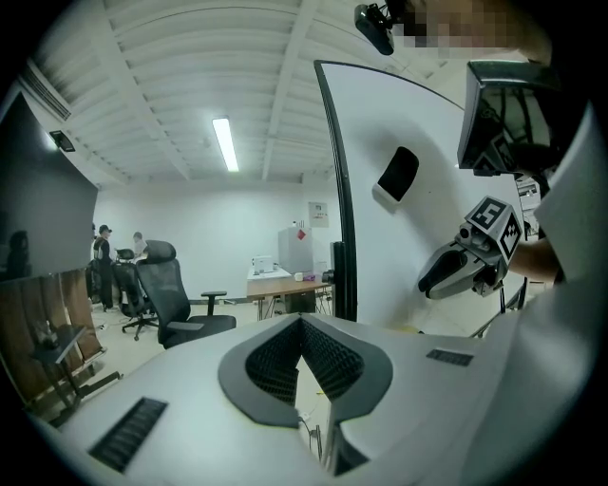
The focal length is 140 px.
what depth is pixel 196,246 at
~8.6 ft
Along the viewing direction, how far away is pixel 197,319?
~3.3 ft
Please tell me the depth of pixel 230,265 as seen from the camera.
~9.3 ft
Find the distance between pixel 302,204 and the camera.
~11.3 ft
What distance is pixel 266,154 from the camera at?
~7.5 ft
Tell which is farther away: pixel 260,172 or pixel 184,301.
Pixel 260,172
